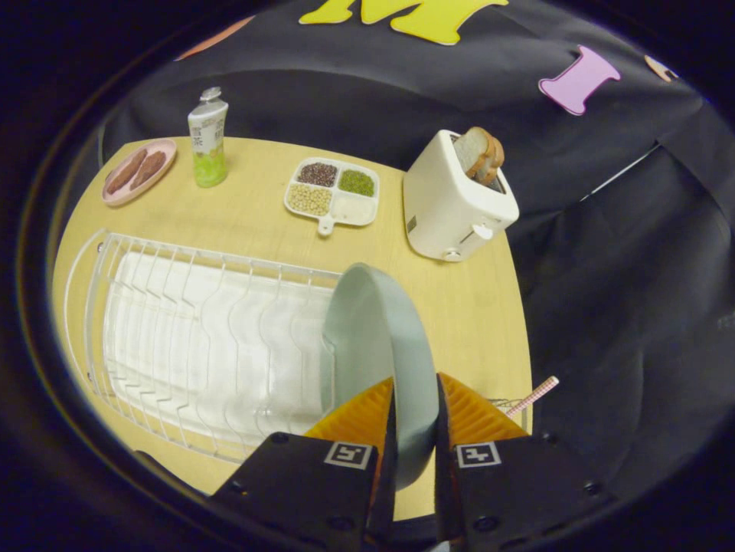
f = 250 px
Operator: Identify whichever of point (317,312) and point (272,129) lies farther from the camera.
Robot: Point (272,129).
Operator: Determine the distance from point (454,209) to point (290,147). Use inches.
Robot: 16.6 inches.
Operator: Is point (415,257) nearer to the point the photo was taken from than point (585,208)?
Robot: Yes.
